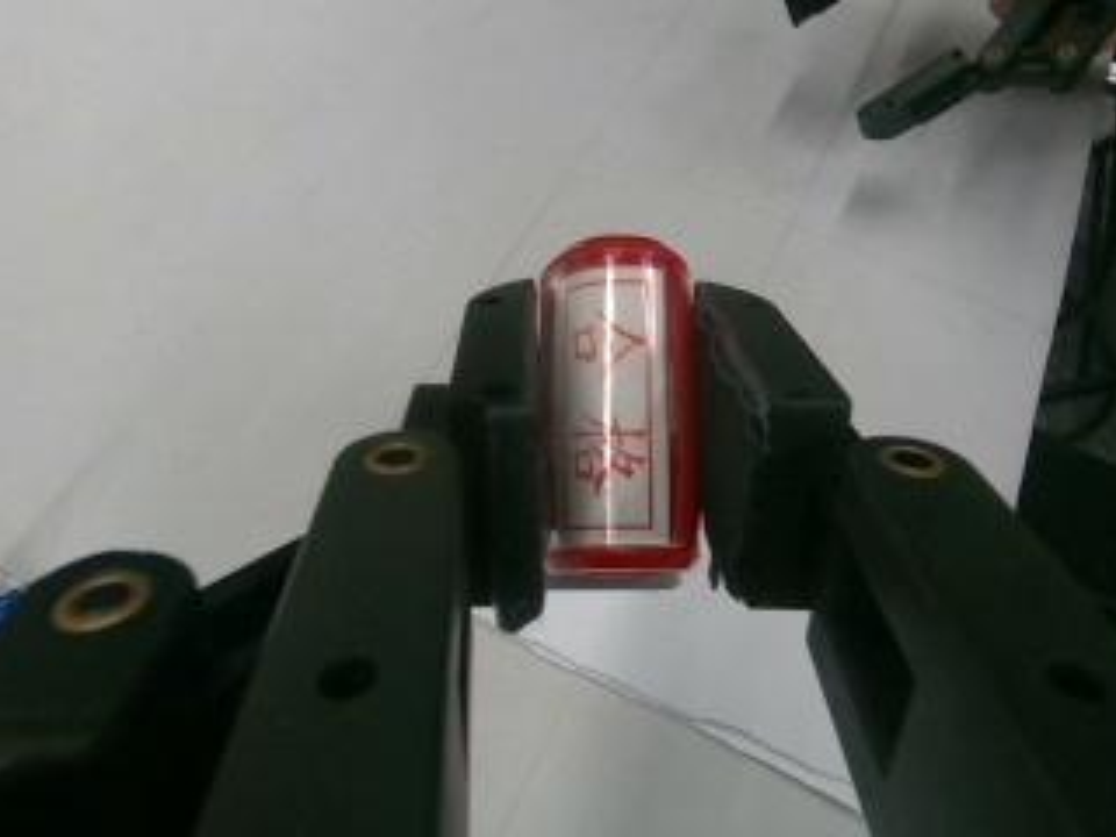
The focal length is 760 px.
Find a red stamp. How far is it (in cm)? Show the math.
Position in the image: (619, 416)
Opposite edges: (613, 235), (622, 580)
Size in the image = sqrt((622 - 613)**2 + (580 - 235)**2) = 345 px
Actual size ~ 4.8 cm
Depth = focal length * actual size / size in the image = 760 * 4.8 / 345 = 10.6 cm
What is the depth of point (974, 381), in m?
0.280
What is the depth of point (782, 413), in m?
0.081
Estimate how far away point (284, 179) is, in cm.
30.7
